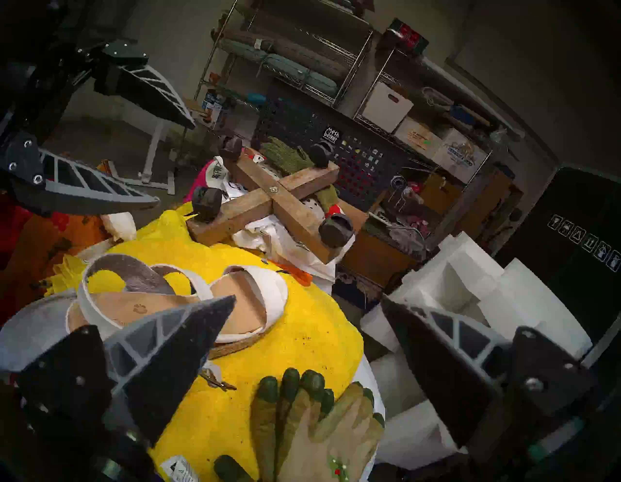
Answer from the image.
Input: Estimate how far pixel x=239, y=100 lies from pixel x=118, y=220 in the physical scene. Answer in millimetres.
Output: Roughly 2145 mm.
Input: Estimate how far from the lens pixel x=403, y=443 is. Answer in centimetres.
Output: 61.4 cm or so.
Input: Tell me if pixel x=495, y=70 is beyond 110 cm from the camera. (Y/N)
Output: Y
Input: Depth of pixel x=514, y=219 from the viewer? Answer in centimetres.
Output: Around 237.9 cm.
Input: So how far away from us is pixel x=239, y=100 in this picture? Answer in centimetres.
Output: 206.2 cm.
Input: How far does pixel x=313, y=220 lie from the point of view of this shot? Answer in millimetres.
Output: Somewhere near 401 mm.
